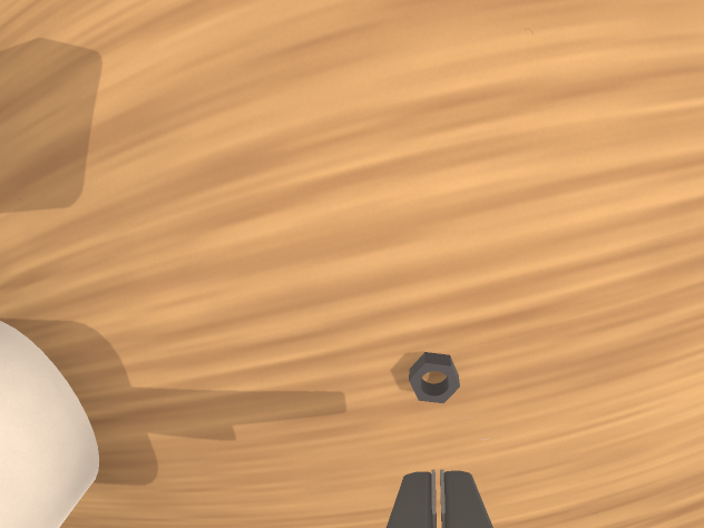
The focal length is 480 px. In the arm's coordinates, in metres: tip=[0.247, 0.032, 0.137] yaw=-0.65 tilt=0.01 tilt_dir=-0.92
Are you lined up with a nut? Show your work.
Nut: at (433, 389)
Where the gripper would land: (433, 392)
Error right in the picture ≈ 0.000 m
Error up in the picture ≈ 0.004 m
Picture right, in the arm's axes = (cos(yaw), sin(yaw)) = (cos(-0.65), sin(-0.65)) = (0.796, -0.605)
Picture up, in the arm's axes = (-sin(yaw), cos(yaw)) = (0.605, 0.796)
Move = error right × picture right + error up × picture up = 0.000 × (0.796, -0.605) + 0.004 × (0.605, 0.796) = (0.002, 0.003) m
Target = tip + move = (0.247, 0.032) + (0.002, 0.003) = (0.249, 0.035) m
Length of the move = √(0.002² + 0.003²) = 0.004 m
Lined up (within 0.02 m)? 0.004 < 0.02, so yes
